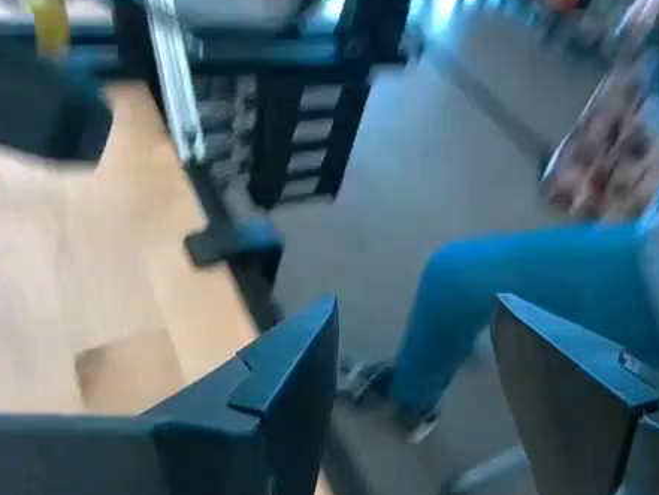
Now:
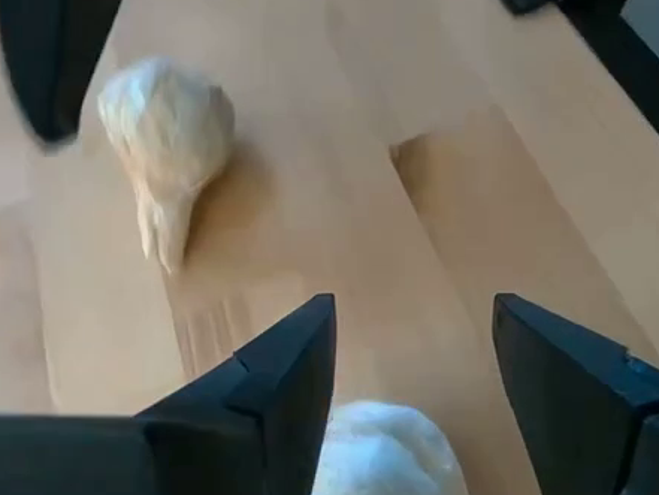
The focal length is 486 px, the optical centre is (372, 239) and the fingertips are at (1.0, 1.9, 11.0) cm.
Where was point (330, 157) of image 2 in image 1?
[24, 357]
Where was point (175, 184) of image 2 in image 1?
out of view
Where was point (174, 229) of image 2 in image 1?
out of view
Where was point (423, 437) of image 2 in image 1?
out of view
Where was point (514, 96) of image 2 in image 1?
[180, 323]
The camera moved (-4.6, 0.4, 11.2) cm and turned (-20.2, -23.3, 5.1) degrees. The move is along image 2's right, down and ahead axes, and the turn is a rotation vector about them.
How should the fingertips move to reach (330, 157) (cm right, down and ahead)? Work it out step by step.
Same point in image 1: (24, 357)
Lens distortion: too large to triangulate
Estimated depth ~ 18.6 cm
Right of the camera = (x - centre x) * depth / focal length = (330 - 372) * 18.6 / 486 = -1.6 cm
Down from the camera = (y - centre y) * depth / focal length = (157 - 239) * 18.6 / 486 = -3.1 cm
From the fingertips = (right, down, depth) - fingertips = (-1.6, -3.1, 18.6) - (1.0, 1.9, 11.0) = (-2.6, -5.0, 7.6) cm
Between the fingers? no
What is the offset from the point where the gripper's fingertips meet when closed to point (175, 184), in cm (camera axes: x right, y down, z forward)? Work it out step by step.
Same point in image 1: out of view, so can't triangulate
Estimated depth ~ 17.1 cm
Right of the camera = (x - centre x) * depth / focal length = (175 - 372) * 17.1 / 486 = -6.9 cm
Down from the camera = (y - centre y) * depth / focal length = (184 - 239) * 17.1 / 486 = -1.9 cm
From the fingertips = (right, down, depth) - fingertips = (-6.9, -1.9, 17.1) - (1.0, 1.9, 11.0) = (-7.9, -3.8, 6.1) cm
Between the fingers? no
